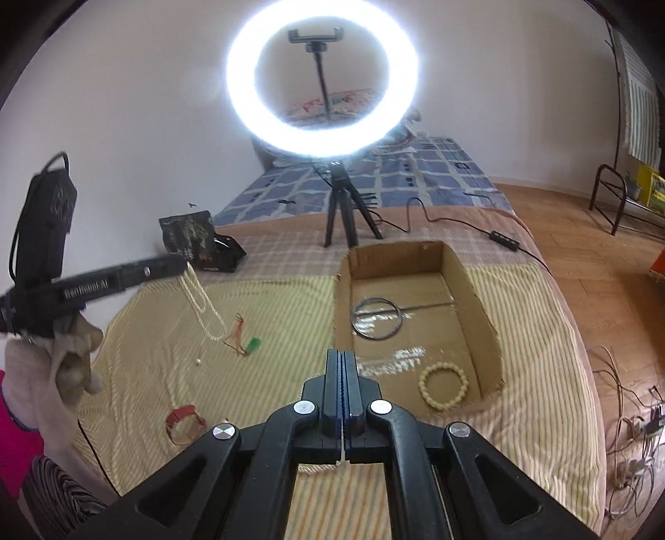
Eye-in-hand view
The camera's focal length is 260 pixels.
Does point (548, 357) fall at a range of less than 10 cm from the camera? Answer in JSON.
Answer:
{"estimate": false}
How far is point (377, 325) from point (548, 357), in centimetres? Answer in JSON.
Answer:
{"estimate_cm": 25.8}
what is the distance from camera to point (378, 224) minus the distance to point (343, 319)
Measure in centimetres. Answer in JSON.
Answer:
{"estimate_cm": 23.1}
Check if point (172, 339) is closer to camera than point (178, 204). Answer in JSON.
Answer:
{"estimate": true}
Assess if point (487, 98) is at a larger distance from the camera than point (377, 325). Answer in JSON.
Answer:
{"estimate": true}
